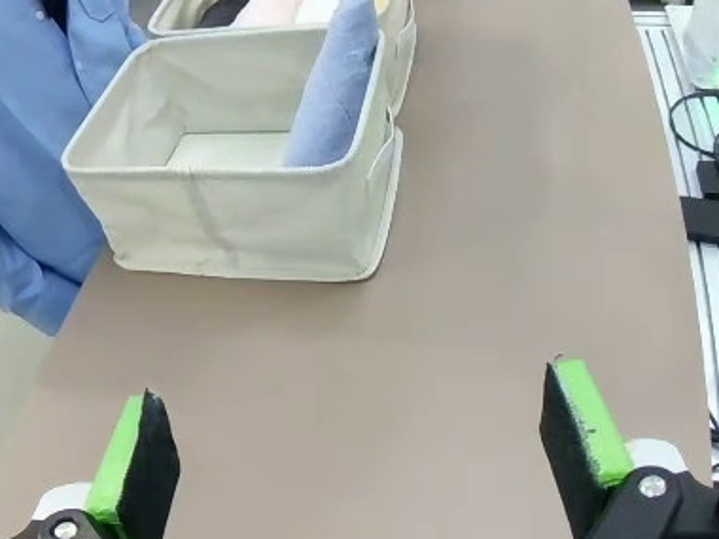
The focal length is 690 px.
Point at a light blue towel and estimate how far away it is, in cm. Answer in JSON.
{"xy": [333, 95], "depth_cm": 62.9}
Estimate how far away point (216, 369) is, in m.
0.591
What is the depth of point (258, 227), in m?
0.599
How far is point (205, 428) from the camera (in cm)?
55.1
